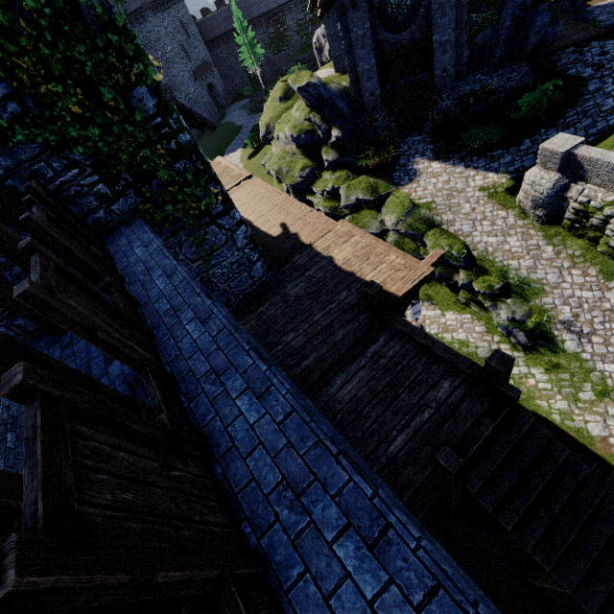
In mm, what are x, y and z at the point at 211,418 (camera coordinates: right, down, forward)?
(-945, 1106, 3039)

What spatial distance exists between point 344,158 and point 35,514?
20391 mm

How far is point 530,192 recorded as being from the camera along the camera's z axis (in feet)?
42.4

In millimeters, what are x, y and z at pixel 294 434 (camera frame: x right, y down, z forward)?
(-112, 1097, 2650)

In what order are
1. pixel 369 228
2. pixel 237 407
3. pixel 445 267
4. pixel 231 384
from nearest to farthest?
pixel 237 407 → pixel 231 384 → pixel 445 267 → pixel 369 228

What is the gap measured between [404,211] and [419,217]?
0.82 metres

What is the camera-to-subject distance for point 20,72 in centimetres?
505

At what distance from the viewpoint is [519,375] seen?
11469 millimetres

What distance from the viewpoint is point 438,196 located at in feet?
51.4

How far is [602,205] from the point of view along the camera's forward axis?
36.4ft

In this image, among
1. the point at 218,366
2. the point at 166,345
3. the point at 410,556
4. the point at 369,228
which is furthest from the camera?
the point at 369,228

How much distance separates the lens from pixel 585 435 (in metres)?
9.71

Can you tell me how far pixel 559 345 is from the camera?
11250 millimetres

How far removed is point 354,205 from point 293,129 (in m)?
6.98

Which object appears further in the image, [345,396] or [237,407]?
[345,396]

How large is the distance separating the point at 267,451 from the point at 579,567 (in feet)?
20.0

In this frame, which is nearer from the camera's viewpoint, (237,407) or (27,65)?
(237,407)

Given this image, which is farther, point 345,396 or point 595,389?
point 595,389

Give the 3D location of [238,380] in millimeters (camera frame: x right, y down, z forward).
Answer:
(-718, 768, 3213)

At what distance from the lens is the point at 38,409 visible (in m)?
1.50

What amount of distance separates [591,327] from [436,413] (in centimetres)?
931

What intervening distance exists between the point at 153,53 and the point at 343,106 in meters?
39.3

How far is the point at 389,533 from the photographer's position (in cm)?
201
